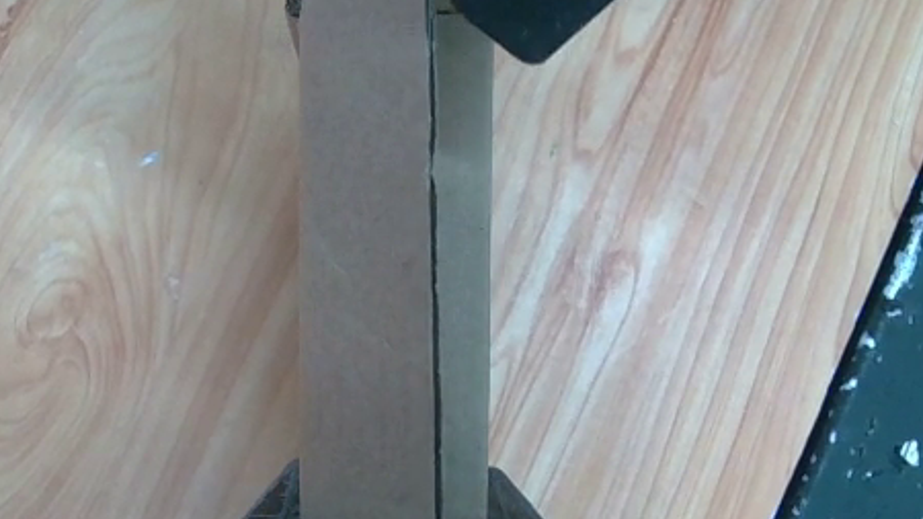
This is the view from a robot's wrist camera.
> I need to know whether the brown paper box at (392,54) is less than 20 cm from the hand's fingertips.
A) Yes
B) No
A)
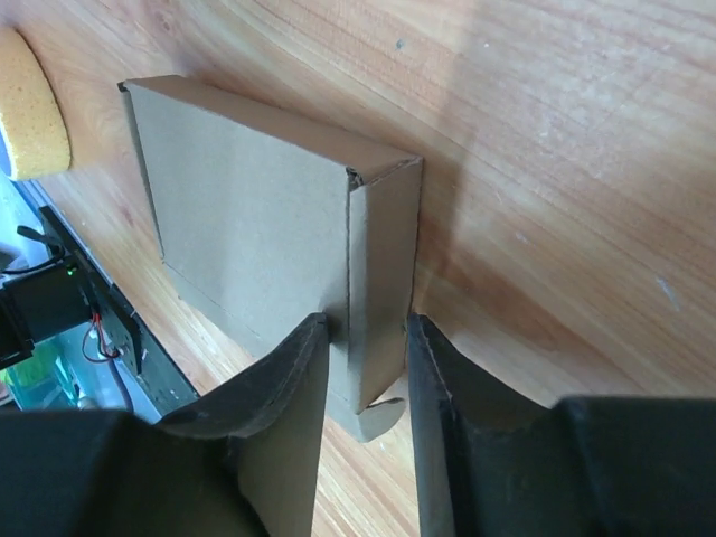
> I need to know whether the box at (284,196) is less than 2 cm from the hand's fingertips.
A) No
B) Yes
A)
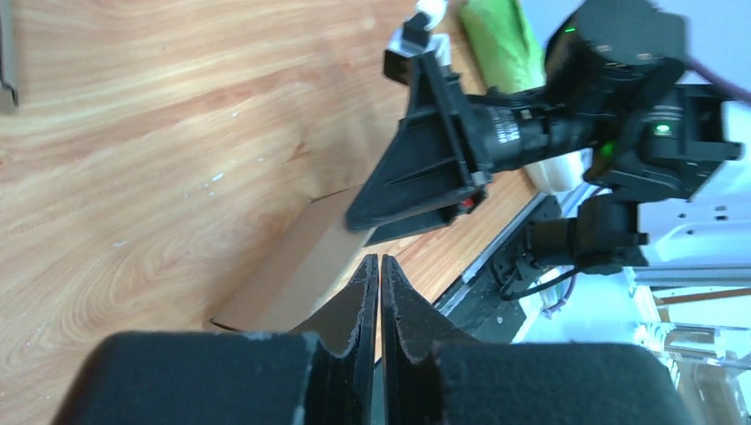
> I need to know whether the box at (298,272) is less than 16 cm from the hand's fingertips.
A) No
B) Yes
B)
